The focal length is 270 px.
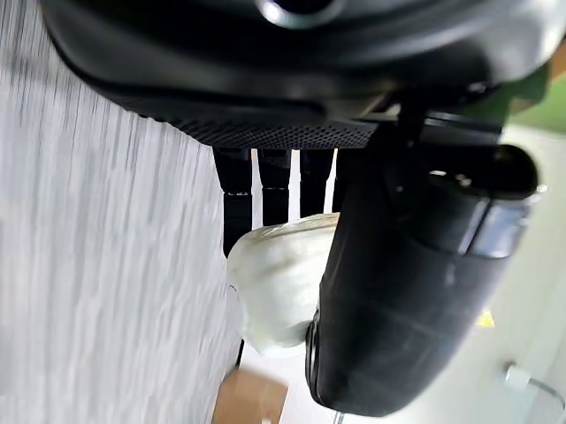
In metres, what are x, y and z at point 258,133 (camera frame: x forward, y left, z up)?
(0.077, 0.011, 0.025)

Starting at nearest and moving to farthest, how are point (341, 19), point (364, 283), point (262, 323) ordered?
point (341, 19) → point (364, 283) → point (262, 323)

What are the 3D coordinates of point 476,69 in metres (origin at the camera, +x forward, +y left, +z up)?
(0.049, -0.033, 0.028)

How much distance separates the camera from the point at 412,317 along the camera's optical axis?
0.203ft

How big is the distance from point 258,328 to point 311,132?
0.086m

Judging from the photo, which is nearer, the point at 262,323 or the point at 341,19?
the point at 341,19

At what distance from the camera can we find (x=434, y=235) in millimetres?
54

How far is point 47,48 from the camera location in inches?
26.24

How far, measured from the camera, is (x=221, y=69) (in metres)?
0.051

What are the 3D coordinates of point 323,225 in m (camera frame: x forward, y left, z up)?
(0.128, -0.012, -0.002)

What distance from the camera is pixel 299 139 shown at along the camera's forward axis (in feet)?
0.267

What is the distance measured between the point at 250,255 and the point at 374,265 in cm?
7.2

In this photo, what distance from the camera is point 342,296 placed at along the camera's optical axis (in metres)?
0.070

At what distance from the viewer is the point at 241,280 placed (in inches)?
4.80

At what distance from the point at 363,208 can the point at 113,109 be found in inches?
43.19

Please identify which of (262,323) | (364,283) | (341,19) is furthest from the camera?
(262,323)

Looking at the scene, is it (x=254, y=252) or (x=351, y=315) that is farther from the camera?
(x=254, y=252)

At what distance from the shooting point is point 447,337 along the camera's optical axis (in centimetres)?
6.4

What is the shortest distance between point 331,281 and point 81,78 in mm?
73

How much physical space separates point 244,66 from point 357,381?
81 mm

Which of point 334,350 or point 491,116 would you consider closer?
point 491,116

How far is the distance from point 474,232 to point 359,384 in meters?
0.050

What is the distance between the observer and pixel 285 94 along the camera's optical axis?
0.182ft
